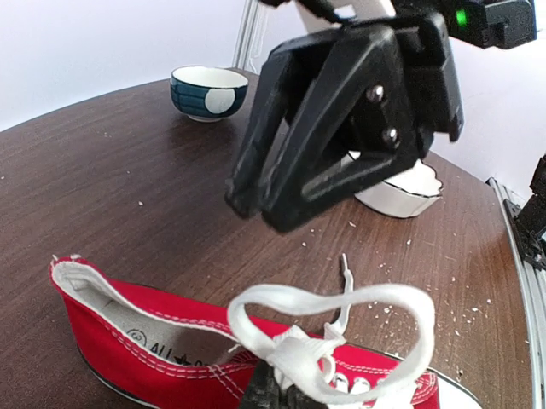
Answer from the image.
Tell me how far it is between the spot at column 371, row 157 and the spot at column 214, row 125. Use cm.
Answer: roughly 31.4 cm
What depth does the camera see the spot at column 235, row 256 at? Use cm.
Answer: roughly 22.0 cm
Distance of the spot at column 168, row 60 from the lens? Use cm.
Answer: roughly 52.8 cm
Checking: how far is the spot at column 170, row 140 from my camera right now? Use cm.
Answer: roughly 33.1 cm
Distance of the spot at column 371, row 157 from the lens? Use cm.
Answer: roughly 12.1 cm
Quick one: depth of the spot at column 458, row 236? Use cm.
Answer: roughly 32.5 cm
